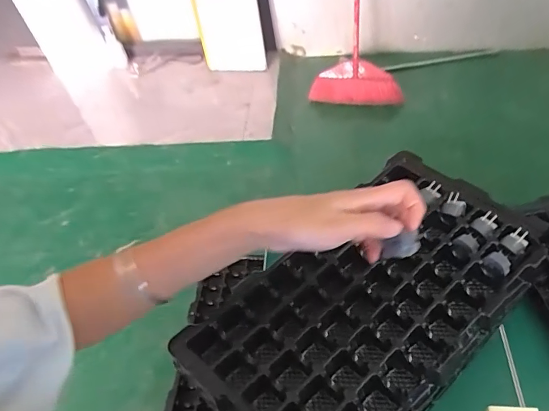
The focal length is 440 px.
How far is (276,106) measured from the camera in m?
2.277

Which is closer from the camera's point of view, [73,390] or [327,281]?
[327,281]

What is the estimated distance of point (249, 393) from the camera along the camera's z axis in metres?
0.376

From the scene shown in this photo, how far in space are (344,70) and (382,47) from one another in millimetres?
492

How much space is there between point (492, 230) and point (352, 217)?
214mm

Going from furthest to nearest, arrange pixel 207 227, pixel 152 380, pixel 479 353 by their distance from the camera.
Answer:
pixel 152 380, pixel 479 353, pixel 207 227

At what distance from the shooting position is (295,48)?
9.099 feet

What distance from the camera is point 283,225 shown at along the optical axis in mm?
335

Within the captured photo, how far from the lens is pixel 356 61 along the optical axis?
2.198 metres

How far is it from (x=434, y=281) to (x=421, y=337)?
0.071m

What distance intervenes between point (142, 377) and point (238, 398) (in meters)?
1.146

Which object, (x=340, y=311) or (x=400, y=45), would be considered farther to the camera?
(x=400, y=45)

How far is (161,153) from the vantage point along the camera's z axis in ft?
7.043

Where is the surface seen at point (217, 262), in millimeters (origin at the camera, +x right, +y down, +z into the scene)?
(-45, 50, 378)

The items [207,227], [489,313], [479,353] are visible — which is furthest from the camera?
[479,353]

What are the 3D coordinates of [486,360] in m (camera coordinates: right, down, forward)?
(0.238, 0.173, 0.441)

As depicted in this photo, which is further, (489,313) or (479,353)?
(479,353)

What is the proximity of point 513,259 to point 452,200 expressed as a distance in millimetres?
97

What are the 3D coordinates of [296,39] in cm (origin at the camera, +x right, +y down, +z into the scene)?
(14.9, -92.2, 268.9)

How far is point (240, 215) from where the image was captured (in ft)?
1.158

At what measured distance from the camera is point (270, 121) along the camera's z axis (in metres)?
2.238

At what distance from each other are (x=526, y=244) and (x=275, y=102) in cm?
194.4

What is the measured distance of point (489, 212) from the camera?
0.453 metres
